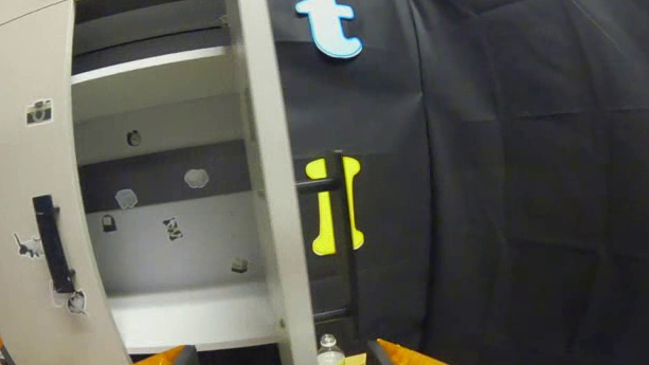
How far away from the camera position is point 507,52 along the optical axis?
821 millimetres

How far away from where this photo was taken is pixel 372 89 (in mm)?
958

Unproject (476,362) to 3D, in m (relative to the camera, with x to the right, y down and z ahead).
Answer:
(0.556, 0.684, 0.931)

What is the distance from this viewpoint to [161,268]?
25.56 inches

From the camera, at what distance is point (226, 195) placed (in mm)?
679

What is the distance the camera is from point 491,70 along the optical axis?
0.880 m

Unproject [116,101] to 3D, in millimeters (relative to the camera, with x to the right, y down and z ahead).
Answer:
(-384, -182, 535)

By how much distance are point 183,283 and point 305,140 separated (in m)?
0.513

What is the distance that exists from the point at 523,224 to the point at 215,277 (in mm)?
838

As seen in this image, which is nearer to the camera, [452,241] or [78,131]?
[78,131]

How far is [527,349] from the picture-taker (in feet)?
2.589

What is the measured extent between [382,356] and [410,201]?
2.957 feet

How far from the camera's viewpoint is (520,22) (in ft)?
2.461

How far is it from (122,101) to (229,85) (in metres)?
0.213

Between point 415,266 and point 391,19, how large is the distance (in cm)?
89.9

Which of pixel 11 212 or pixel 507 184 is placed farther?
pixel 507 184

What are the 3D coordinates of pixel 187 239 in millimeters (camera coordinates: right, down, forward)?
(-286, 136, 662)

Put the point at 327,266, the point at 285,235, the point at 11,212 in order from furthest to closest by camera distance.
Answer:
the point at 327,266 > the point at 11,212 > the point at 285,235

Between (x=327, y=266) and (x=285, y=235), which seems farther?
(x=327, y=266)

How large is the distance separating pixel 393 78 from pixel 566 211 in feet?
2.173

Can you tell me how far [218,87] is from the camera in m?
0.609

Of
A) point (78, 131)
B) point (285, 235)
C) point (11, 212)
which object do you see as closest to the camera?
point (285, 235)

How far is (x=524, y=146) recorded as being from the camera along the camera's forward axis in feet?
2.730
